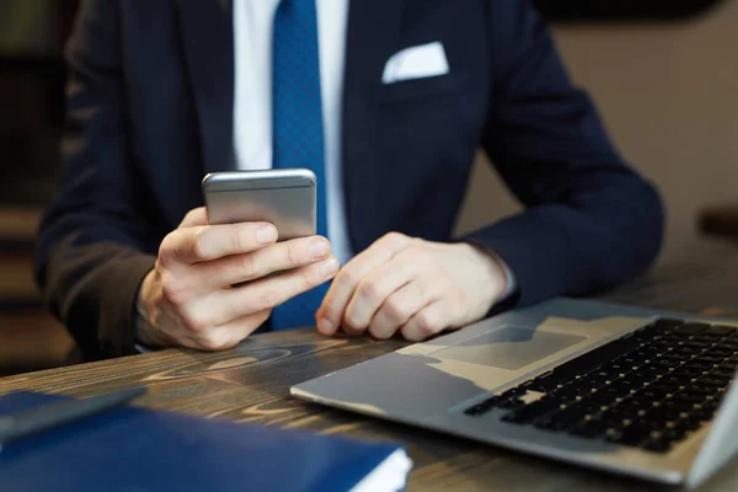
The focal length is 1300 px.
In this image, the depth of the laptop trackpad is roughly 87 cm.
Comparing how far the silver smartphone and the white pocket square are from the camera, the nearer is the silver smartphone.
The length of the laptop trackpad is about 10 cm.
